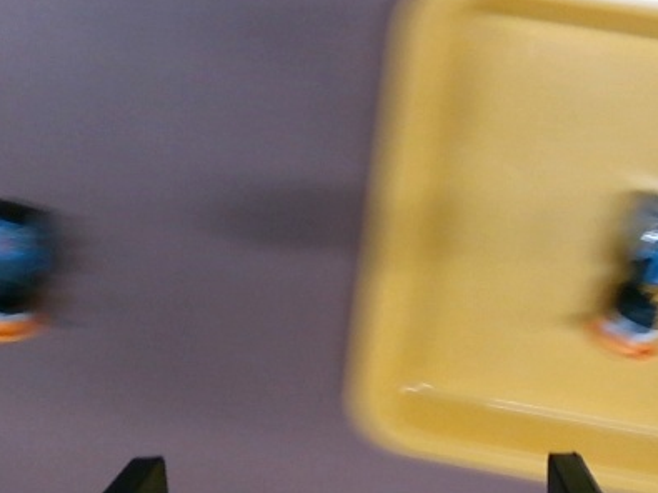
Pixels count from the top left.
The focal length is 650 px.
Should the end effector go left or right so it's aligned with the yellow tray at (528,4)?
Should be right.
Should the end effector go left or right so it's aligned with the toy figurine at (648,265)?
Should be right.
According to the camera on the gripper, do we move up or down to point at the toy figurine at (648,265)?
Head up to aim at the toy figurine at (648,265).
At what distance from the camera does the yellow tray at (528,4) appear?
I'd say 28.9cm.
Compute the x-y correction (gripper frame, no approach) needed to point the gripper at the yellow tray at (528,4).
Aligning the claw with the yellow tray at (528,4) in the end effector's frame takes 7.0cm right and 14.6cm up.
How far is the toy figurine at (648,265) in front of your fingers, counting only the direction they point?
About 15.5cm along the axis.
